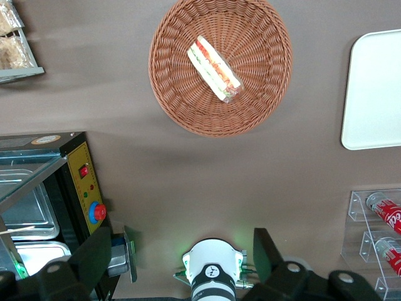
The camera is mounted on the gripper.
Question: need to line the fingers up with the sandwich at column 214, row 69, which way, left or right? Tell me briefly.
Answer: Right.

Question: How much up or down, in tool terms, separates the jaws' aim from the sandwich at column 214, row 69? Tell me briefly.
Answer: 15.9 centimetres up in the tool frame.

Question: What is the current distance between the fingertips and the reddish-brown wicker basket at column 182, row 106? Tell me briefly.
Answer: 43.3 centimetres from the fingertips.

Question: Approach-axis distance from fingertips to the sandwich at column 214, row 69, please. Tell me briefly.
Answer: 32.6 centimetres more.

